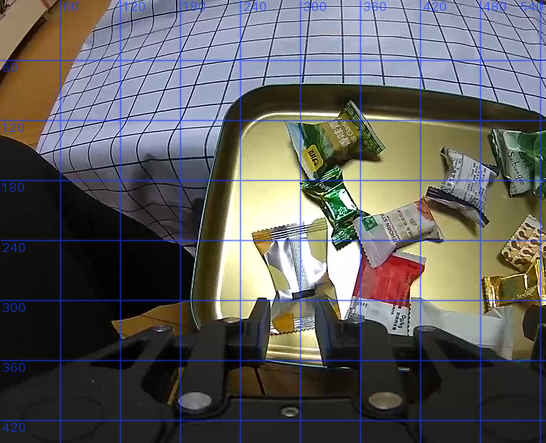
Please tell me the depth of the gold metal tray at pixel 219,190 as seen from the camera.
Roughly 238 millimetres.
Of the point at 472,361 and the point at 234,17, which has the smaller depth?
The point at 472,361, it seems.
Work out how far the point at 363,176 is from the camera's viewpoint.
Approximately 238 millimetres.
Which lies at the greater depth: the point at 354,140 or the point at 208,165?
The point at 208,165 is more distant.
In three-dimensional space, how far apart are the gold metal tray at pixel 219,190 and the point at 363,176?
Approximately 109 millimetres.
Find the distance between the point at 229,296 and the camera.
Around 225 millimetres.
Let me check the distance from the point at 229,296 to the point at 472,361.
It's about 178 millimetres.
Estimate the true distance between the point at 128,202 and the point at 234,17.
Just about 275 millimetres.
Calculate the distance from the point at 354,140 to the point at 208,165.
Around 133 millimetres, point to point.
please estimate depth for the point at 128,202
357 millimetres, roughly.
